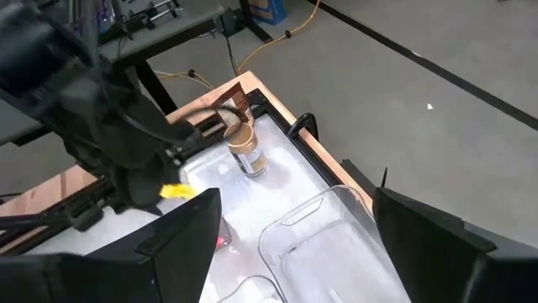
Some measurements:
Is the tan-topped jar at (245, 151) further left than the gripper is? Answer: yep
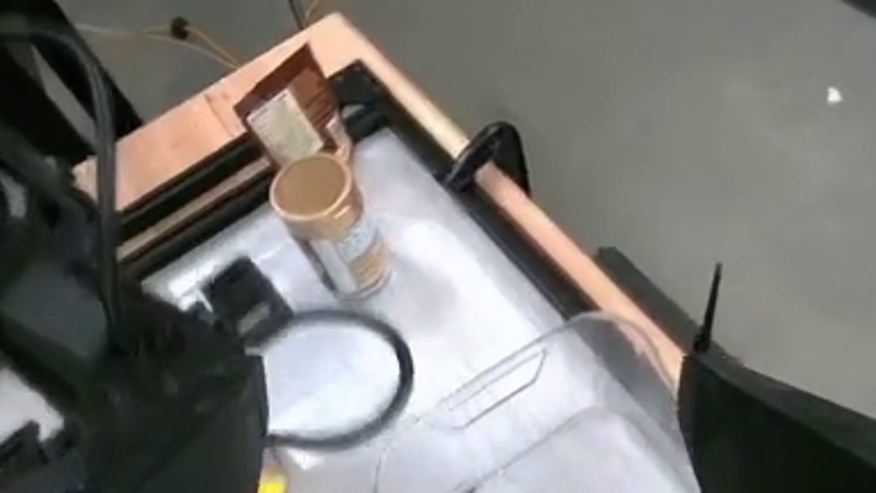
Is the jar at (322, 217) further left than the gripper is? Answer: yep
